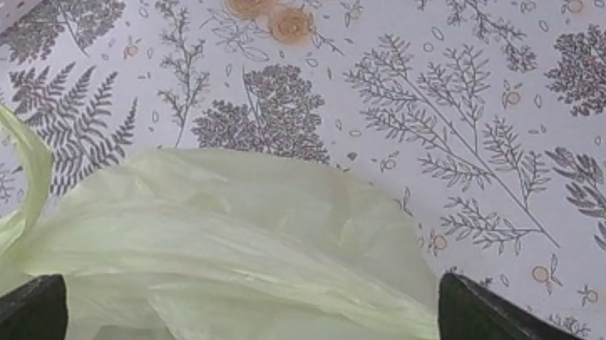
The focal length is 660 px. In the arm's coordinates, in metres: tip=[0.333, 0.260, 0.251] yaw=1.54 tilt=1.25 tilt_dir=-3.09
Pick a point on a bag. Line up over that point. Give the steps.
Bag: pixel (253, 334)
Where the gripper would land: (286, 324)
Gap right in the image ≈ -0.011 m
Gap up in the image ≈ -0.001 m
Image right, in the arm's axes = (cos(yaw), sin(yaw)) = (cos(1.54), sin(1.54)) = (0.031, 1.000)
Image up, in the arm's axes = (-sin(yaw), cos(yaw)) = (-1.000, 0.031)
Move = gap right * image right + gap up * image up = -0.011 * (0.031, 1.000) + (-0.001) * (-1.000, 0.031) = (0.001, -0.011) m
New position = tip + move = (0.333, 0.260) + (0.001, -0.011) = (0.334, 0.249) m
Distance to move = sqrt(0.001^2 + (-0.011)^2) = 0.011 m
Lined up before moving (within 0.02 m)? 0.011 < 0.02, so yes
